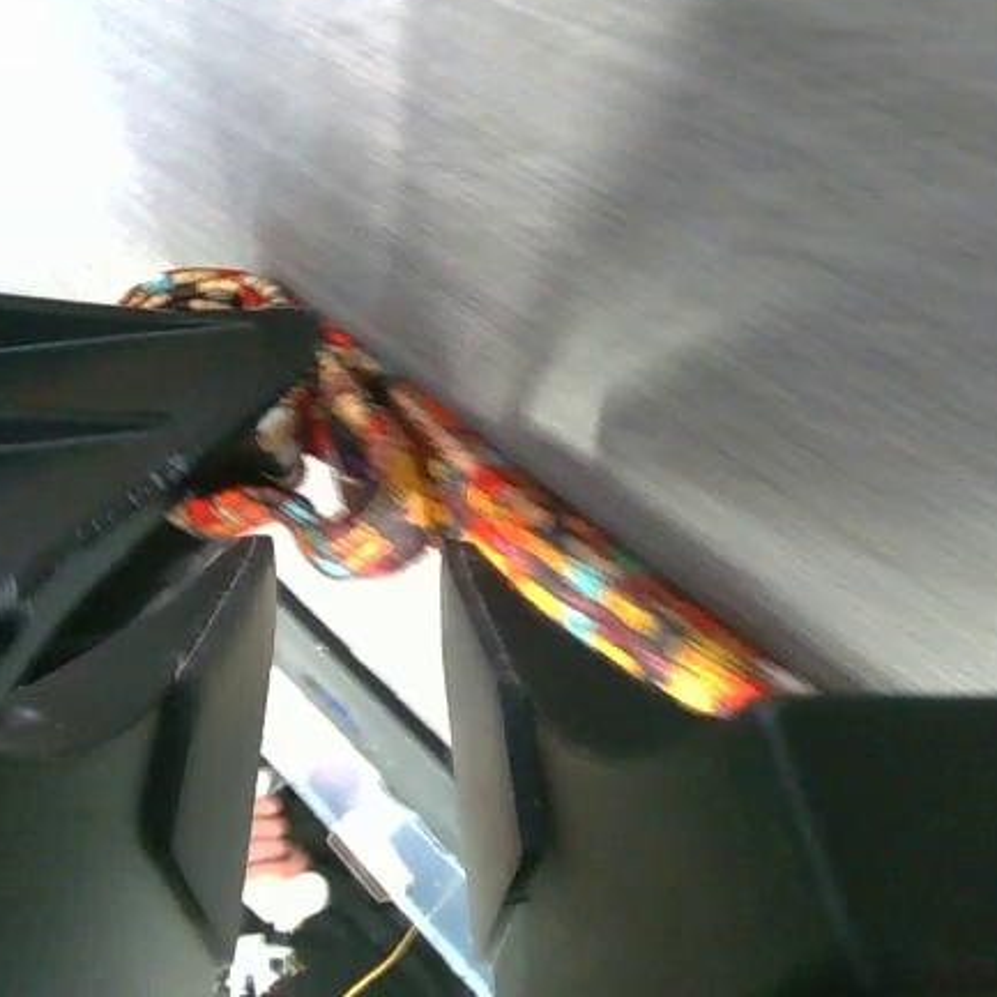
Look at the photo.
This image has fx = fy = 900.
**Question:** The fabric at x=422, y=480 closer than 0.3 inches to the fingertips?
Options: Yes | No
**Answer:** No

